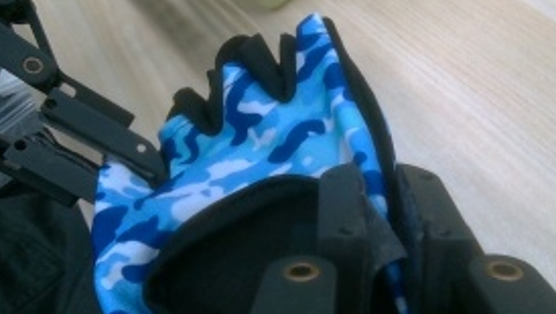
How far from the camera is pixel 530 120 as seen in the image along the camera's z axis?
14.4 centimetres

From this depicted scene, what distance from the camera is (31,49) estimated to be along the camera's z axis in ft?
0.458

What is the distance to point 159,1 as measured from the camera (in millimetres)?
246

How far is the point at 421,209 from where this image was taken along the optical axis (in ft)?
0.253

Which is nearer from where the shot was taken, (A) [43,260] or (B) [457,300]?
(B) [457,300]

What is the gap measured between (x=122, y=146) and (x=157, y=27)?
0.127 metres

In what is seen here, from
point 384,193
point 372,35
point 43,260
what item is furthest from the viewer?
point 43,260

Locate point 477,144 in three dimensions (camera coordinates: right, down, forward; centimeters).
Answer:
(7.0, -0.4, 14.7)

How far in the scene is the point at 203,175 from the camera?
11.0 centimetres

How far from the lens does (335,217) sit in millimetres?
75

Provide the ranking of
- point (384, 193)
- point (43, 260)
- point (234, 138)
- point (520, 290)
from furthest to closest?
point (43, 260)
point (234, 138)
point (384, 193)
point (520, 290)

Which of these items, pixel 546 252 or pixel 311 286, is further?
pixel 546 252

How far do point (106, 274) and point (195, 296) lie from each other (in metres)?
0.019

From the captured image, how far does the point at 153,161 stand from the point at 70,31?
168 mm

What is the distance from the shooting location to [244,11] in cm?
22.0

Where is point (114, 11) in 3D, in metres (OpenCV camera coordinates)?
(-0.088, -0.079, 0.255)

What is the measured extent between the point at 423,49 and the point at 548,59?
47 mm

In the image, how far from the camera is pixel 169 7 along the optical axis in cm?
24.1

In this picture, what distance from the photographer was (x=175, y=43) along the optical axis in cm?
22.6

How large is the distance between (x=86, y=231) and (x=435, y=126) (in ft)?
0.796

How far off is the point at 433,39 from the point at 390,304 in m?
0.127

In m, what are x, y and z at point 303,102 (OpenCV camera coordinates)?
(0.006, -0.013, 0.104)

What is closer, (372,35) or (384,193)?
(384,193)
